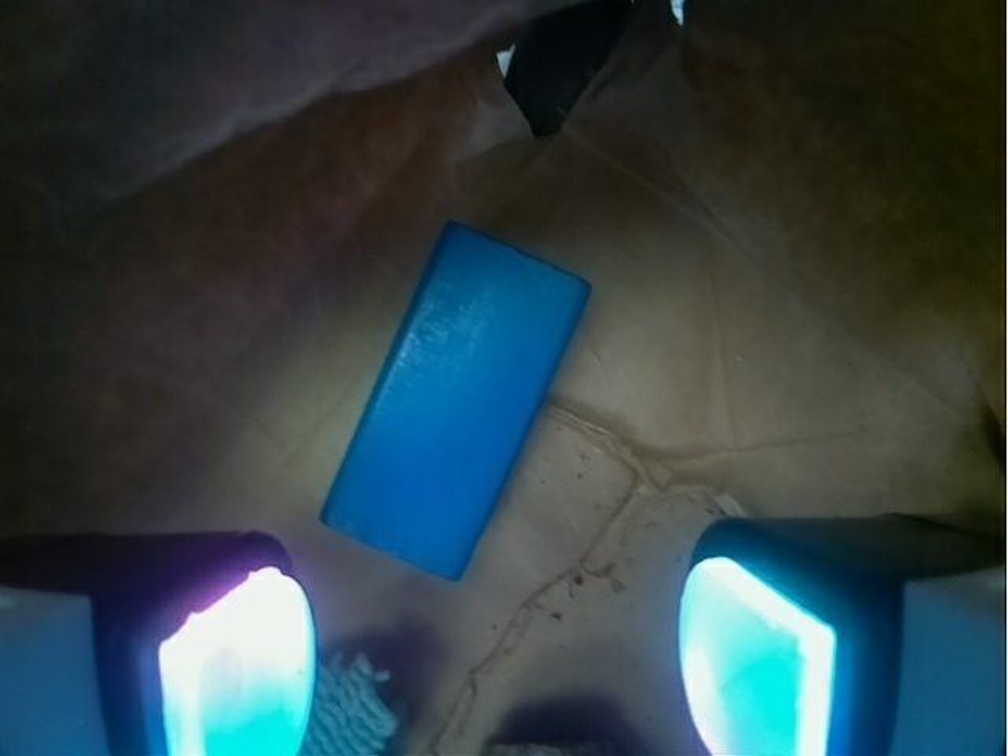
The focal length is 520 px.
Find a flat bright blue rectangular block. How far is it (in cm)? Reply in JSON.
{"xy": [457, 397], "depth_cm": 9.5}
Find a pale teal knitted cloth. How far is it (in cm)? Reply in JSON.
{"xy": [352, 706], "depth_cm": 10.4}
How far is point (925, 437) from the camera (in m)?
0.110
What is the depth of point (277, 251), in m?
0.103
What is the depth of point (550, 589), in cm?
11.0
